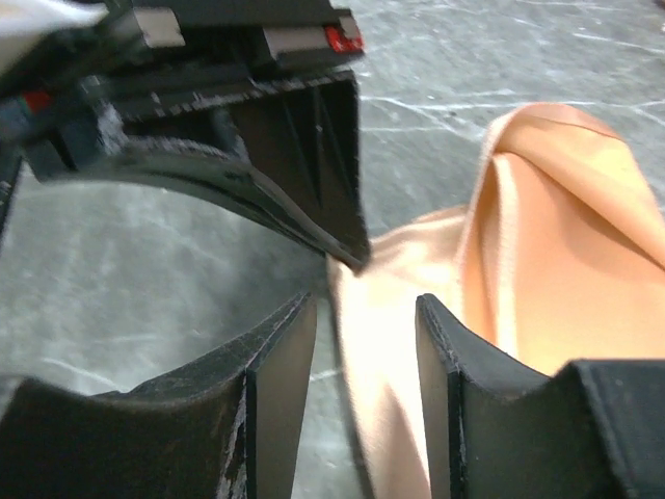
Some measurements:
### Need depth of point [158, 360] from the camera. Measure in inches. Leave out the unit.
7.7

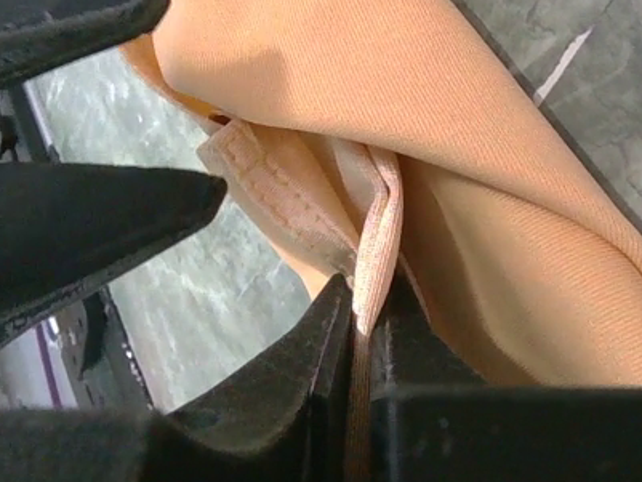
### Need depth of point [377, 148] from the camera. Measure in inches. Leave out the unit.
4.7

